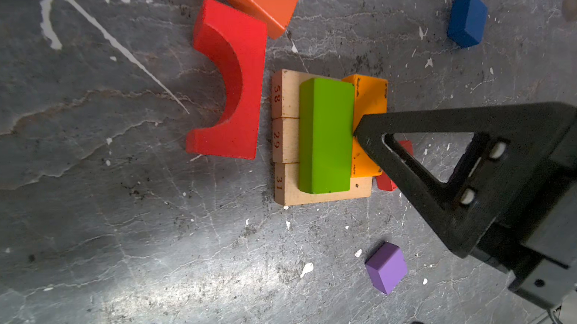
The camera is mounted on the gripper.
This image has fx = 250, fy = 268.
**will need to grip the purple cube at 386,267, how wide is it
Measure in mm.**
About 35 mm.

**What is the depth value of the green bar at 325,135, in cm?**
About 14.2 cm.

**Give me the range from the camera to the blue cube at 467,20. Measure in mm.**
About 212 mm.

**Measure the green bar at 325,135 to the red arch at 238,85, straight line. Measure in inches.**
About 2.1 in.

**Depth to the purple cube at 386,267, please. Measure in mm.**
About 208 mm.

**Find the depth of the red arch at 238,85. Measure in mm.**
About 119 mm.

